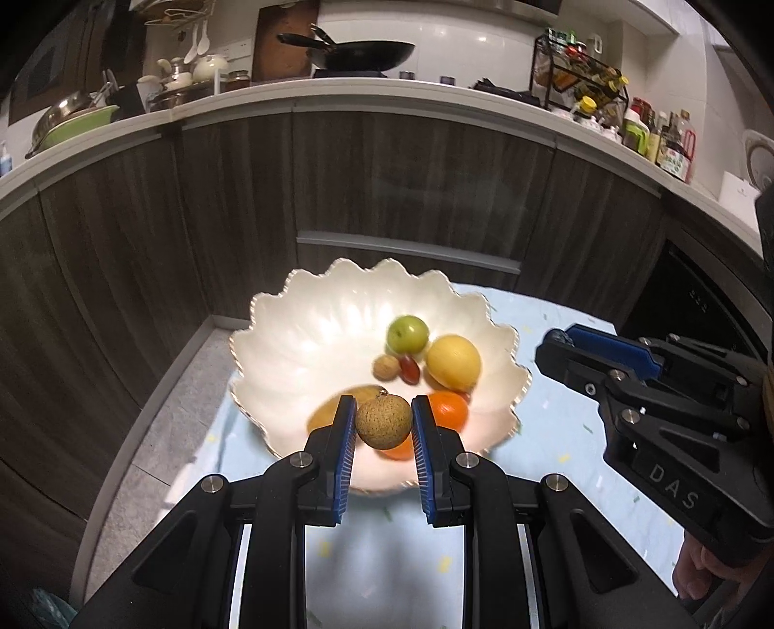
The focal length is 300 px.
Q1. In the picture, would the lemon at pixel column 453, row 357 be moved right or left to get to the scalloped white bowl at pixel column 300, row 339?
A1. left

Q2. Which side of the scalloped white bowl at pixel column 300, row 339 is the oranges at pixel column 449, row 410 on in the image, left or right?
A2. right

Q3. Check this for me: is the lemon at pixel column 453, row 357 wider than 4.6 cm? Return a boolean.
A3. true

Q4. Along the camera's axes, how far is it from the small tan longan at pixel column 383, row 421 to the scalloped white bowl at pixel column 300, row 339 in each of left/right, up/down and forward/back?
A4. left by 9.5 cm; up by 2.3 cm; forward by 22.3 cm

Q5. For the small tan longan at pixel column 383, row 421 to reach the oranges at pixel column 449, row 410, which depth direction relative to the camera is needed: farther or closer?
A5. farther

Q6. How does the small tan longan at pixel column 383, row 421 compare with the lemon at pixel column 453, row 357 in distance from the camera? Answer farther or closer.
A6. closer

